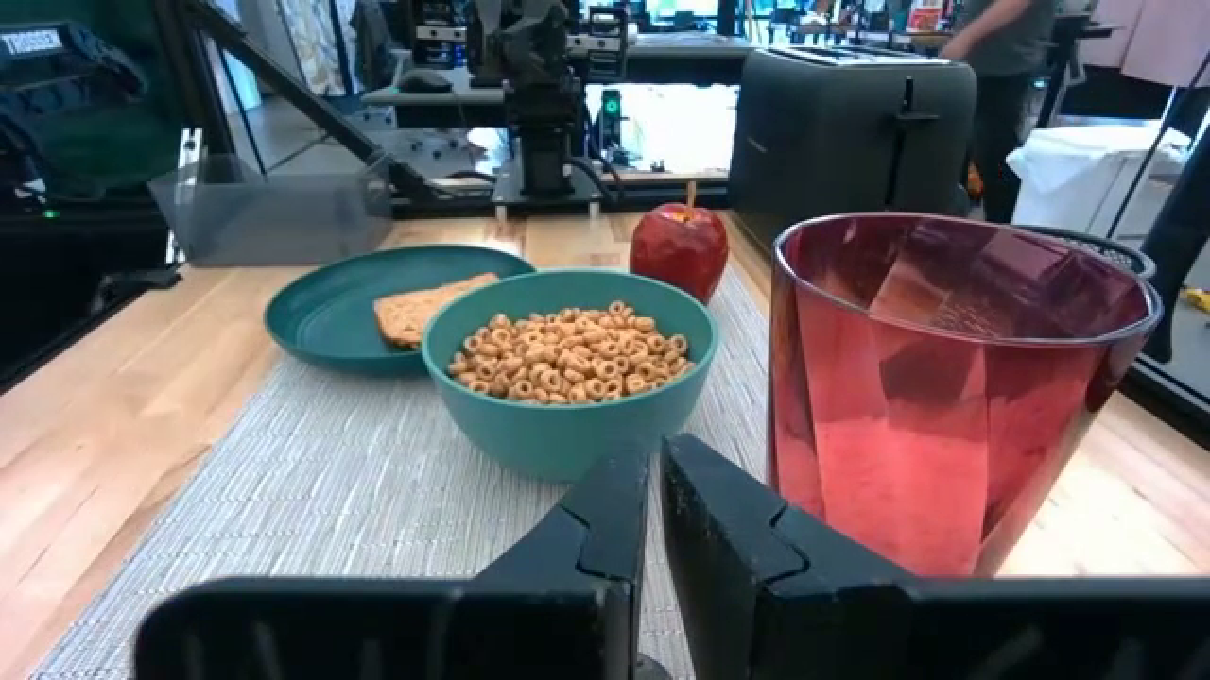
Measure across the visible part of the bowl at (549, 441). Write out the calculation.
Real size ≈ 14.6 cm
Edge pixels: (450, 413), (710, 314)
Size in pixels = √((710 - 450)² + (413 - 314)²) = 278 px
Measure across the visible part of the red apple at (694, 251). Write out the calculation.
Real size ≈ 7.0 cm
Edge pixels: (638, 228), (725, 264)
Size in pixels = √((725 - 638)² + (264 - 228)²) = 94 px
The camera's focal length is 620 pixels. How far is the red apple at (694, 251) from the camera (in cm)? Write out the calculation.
Distance = focal length × real size / size in pixels = 620 × 7.0 / 94 = 46.2 cm
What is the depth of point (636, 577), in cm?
6.3
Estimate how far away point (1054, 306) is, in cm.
17.5
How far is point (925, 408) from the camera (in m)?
0.146
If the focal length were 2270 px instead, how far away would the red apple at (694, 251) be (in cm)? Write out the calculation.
Distance = focal length × real size / size in pixels = 2270 × 7.0 / 94 = 169.0 cm
